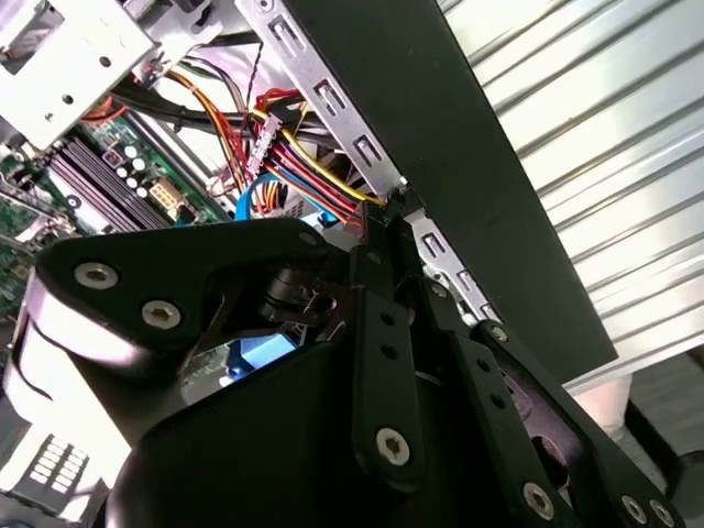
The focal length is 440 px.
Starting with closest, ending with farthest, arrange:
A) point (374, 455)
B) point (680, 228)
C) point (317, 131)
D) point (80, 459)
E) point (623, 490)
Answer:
1. point (374, 455)
2. point (623, 490)
3. point (317, 131)
4. point (680, 228)
5. point (80, 459)

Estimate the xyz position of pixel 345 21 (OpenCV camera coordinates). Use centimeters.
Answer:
(-0.1, -7.0, 12.5)

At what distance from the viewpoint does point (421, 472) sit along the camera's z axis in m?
0.06

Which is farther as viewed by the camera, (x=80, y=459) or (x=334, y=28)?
(x=80, y=459)

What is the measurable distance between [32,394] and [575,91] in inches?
13.77

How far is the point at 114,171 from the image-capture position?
1.014 feet

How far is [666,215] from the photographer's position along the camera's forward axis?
36.5 cm

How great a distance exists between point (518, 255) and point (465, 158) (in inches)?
1.90

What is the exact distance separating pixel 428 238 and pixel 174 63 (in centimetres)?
17.4

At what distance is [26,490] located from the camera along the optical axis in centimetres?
35.6

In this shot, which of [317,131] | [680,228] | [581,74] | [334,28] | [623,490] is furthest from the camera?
[680,228]

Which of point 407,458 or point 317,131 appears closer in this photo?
point 407,458

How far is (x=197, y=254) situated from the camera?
8.9 centimetres

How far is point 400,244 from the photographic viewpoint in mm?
141

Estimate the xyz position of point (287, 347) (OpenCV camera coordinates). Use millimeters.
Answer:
(-32, 43, 218)

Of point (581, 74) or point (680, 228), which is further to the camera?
point (680, 228)

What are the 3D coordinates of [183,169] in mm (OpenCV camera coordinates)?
(-125, -68, 323)

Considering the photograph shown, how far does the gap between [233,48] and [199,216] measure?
122 mm

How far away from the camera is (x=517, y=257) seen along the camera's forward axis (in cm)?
17.3

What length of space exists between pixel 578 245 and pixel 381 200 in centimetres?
28.8

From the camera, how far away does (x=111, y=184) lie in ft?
1.03

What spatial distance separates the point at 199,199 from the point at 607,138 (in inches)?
12.35

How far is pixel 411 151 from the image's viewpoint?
148 millimetres
